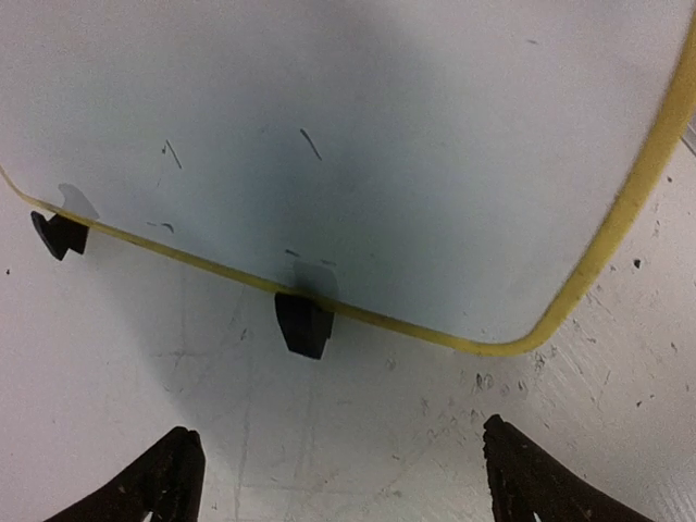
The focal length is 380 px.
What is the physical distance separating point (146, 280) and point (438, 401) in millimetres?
150

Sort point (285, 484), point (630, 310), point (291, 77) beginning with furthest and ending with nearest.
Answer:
point (285, 484), point (630, 310), point (291, 77)

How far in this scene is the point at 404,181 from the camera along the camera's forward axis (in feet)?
0.251

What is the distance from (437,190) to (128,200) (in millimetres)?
112

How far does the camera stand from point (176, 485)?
0.239ft

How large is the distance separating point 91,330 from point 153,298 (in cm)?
5.4

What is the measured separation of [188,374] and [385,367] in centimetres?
9.3

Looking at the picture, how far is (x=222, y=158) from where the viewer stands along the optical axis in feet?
0.295

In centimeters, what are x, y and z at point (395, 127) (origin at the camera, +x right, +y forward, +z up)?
(1.0, 6.7, 2.5)

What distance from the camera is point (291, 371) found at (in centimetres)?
15.2

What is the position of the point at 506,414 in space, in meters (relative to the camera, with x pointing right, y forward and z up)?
(0.066, 0.131, -0.062)

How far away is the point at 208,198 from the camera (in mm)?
107

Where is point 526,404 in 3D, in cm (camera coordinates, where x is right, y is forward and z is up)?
(7.5, 13.0, -5.7)

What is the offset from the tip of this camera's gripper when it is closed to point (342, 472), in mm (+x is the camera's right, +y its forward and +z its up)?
(-1, 48, -39)

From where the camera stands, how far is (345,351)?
14.9 cm

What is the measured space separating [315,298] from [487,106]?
9.3cm

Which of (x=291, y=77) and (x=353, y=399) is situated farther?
(x=353, y=399)

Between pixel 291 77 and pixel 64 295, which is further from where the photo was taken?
pixel 64 295

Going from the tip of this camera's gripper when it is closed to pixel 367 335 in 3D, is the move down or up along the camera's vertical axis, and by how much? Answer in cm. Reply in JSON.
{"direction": "up", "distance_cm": 2.1}

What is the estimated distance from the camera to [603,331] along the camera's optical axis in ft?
0.413

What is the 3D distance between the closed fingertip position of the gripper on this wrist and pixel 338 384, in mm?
54

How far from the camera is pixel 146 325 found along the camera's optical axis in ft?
0.564

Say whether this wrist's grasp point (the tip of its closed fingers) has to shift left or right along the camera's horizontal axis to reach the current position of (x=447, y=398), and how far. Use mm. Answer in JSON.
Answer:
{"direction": "right", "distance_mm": 40}

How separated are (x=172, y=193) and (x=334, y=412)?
0.105 meters

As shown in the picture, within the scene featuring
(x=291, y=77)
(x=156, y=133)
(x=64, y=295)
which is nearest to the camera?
(x=291, y=77)

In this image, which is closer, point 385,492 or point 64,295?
point 385,492

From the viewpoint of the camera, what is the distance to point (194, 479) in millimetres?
80
